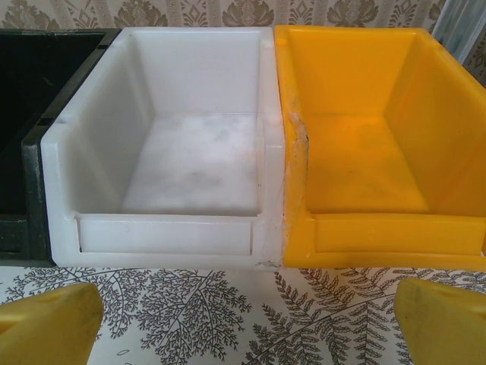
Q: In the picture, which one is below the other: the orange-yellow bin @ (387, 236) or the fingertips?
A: The fingertips
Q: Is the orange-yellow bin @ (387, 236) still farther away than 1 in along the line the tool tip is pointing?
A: Yes
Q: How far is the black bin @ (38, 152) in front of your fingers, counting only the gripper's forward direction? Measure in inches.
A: Approximately 2.7 in
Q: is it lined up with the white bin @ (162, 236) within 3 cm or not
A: No
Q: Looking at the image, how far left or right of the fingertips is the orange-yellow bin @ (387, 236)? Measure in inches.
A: Right 2.8 in
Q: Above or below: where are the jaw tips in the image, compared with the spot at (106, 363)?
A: Above
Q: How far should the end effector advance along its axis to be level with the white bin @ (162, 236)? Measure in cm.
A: Approximately 5.6 cm
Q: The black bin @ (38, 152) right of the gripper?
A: No
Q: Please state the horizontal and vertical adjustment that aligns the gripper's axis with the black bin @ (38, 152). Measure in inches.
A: Left 4.1 in / up 0.9 in
